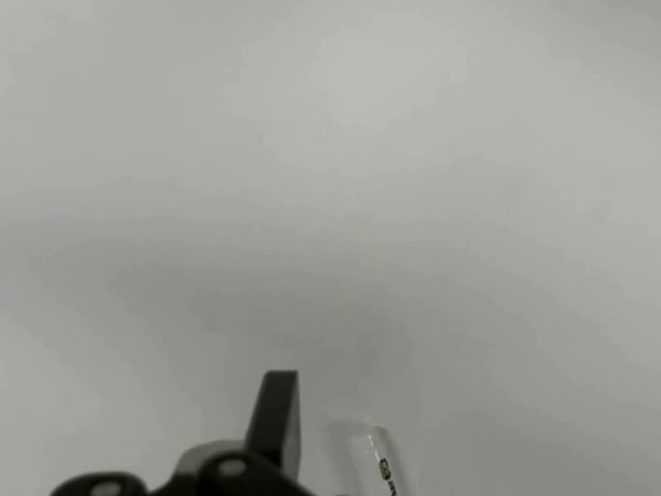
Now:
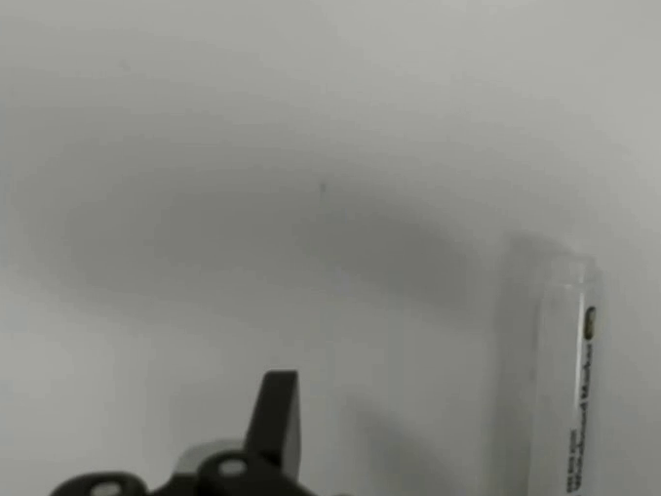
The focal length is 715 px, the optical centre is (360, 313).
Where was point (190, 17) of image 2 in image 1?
[96, 358]
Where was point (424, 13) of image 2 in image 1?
[231, 316]
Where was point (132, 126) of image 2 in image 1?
[80, 427]
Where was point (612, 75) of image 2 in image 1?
[353, 317]
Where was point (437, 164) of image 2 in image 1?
hidden
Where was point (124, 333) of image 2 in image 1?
out of view
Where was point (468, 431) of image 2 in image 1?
out of view
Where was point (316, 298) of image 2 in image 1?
hidden
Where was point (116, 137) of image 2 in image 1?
[73, 436]
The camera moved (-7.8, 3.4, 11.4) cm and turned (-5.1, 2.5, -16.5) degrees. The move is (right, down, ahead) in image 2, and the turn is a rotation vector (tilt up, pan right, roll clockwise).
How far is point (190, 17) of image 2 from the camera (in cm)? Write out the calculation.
Same point in image 1: (96, 358)
Lens distortion: small
Without the rotation = (96, 358) rotated by (5.1, -2.5, 16.5) degrees = (67, 212)
Shift in y = 212 − 17 = 195 px
Pixels from centre = 212 − 313 = -101 px
Depth = (focal length × move down − pixels from centre × move ahead) / shift = (715 × 3.4 − (-101) × 11.4) / 195 = (2431 − (-1151.4)) / 195 = 3582.4 / 195 = 18.4 cm
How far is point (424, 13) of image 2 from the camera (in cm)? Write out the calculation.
Same point in image 1: (231, 316)
Lens distortion: small
Without the rotation = (231, 316) rotated by (5.1, -2.5, 16.5) degrees = (212, 211)
Shift in x = 212 − 424 = -212 px
Pixels from centre = 212 − 360 = -148 px
Depth = (focal length × move right − pixels from centre × move ahead) / shift = (715 × (-7.8) − (-148) × 11.4) / (-212) = (-5577 − (-1687.2)) / (-212) = -3889.8 / (-212) = 18.3 cm
